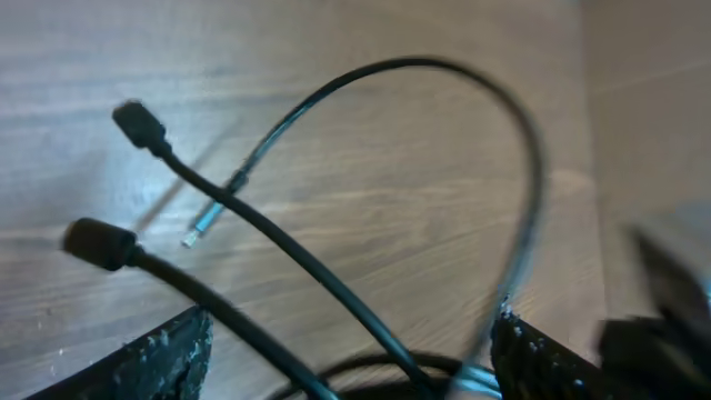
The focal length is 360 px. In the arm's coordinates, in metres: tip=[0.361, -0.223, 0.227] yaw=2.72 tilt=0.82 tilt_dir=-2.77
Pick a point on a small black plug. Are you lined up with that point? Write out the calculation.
Small black plug: pixel (141, 127)
Where the gripper would land, going straight down: (174, 264)
Error right in the image: about -0.029 m
Error up in the image: about 0.104 m
Image right, in the arm's axes = (cos(yaw), sin(yaw)) = (cos(2.72), sin(2.72)) = (-0.912, 0.409)
Image up, in the arm's axes = (-sin(yaw), cos(yaw)) = (-0.409, -0.912)
Move = error right * image right + error up * image up = -0.029 * (-0.912, 0.409) + 0.104 * (-0.409, -0.912) = (-0.016, -0.107) m
New position = tip + move = (0.361, -0.223) + (-0.016, -0.107) = (0.345, -0.330) m
Distance to move = sqrt((-0.016)^2 + (-0.107)^2) = 0.108 m
Lined up (within 0.02 m)? 0.108 >= 0.02, so no
